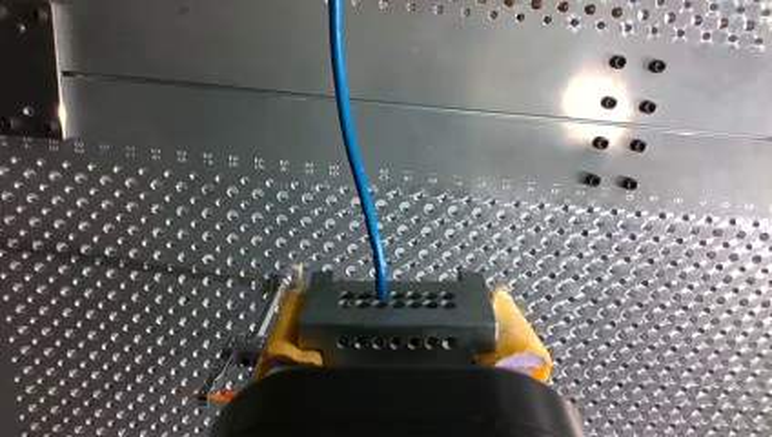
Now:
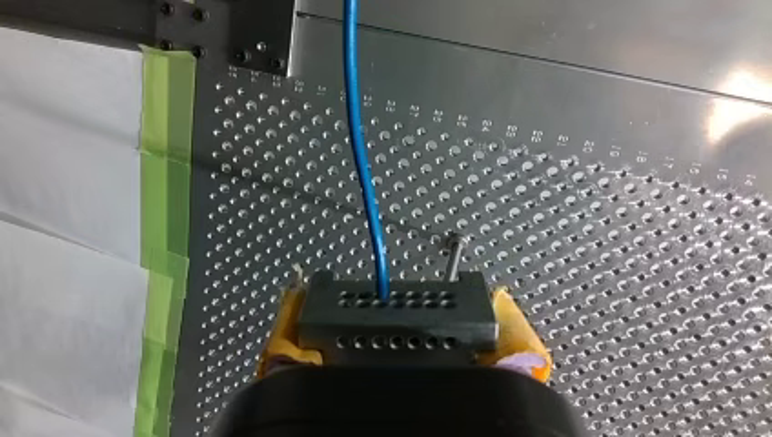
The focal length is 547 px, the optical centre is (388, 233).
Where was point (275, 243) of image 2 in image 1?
[85, 315]
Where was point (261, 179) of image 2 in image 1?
[55, 249]
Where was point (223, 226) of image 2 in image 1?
[22, 306]
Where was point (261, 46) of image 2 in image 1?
[28, 111]
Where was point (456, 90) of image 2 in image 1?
[245, 134]
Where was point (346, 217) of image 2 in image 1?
[157, 276]
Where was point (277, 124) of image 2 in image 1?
[63, 190]
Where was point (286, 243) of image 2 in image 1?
[97, 313]
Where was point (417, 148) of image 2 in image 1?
[219, 196]
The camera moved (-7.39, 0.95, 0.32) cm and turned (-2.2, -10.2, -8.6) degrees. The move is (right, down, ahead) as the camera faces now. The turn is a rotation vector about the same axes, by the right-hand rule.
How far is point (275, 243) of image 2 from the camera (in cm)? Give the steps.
Match in image 1: (85, 315)
Lens distortion: small
Corrected for the turn = (85, 315) rotated by (2.2, 10.2, 8.6) degrees = (196, 253)
Parallax in x = 196 − 275 = -79 px
Pixels from centre = 196 − 388 = -192 px
Depth = (focal length × move right − pixels from centre × move ahead) ÷ parallax = (547 × (-7.39) − (-192) × 0.32) ÷ (-79) = (-4042.33 − (-61.44)) ÷ (-79) = -3980.89 ÷ (-79) = 50.4 cm
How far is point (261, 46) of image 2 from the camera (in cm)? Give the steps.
Match in image 1: (28, 111)
Lens distortion: small
Corrected for the turn = (28, 111) rotated by (2.2, 10.2, 8.6) degrees = (172, 59)
Parallax in x = 172 − 261 = -89 px
Pixels from centre = 172 − 388 = -216 px
Depth = (focal length × move right − pixels from centre × move ahead) ÷ parallax = (547 × (-7.39) − (-216) × 0.32) ÷ (-89) = (-4042.33 − (-69.12)) ÷ (-89) = -3973.21 ÷ (-89) = 44.6 cm
